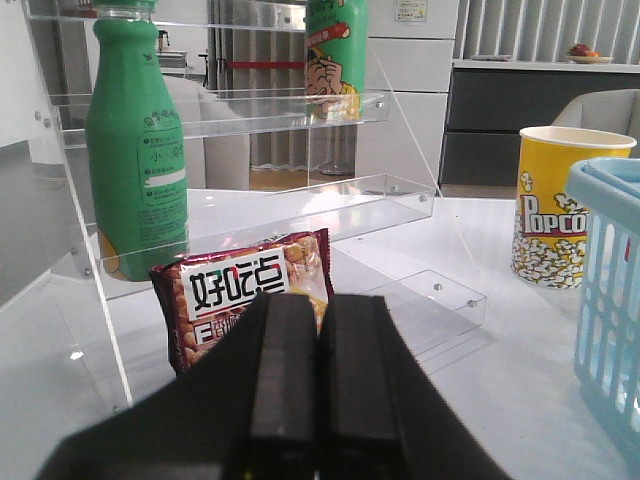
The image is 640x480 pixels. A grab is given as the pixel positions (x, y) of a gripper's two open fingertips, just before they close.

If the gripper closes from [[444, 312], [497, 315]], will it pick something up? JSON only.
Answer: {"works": true}

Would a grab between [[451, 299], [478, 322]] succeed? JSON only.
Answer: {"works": false, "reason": "finger_hits_object"}

